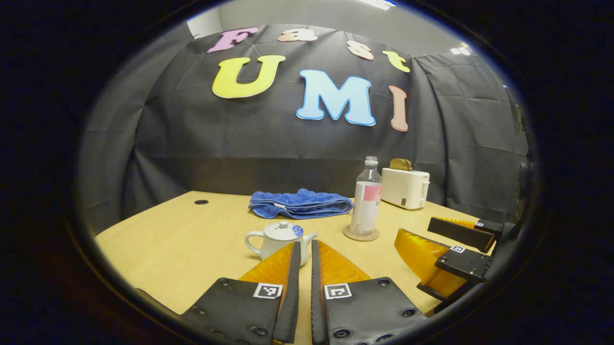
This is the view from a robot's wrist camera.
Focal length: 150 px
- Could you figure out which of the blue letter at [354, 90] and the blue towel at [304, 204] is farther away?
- the blue letter
